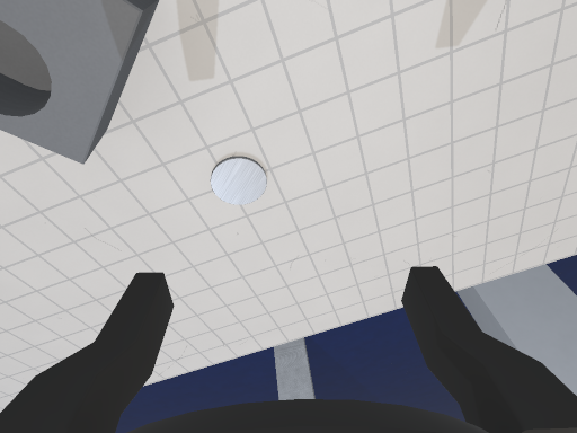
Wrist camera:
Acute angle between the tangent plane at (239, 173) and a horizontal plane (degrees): 0
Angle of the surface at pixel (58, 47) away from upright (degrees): 90
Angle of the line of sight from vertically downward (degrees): 40
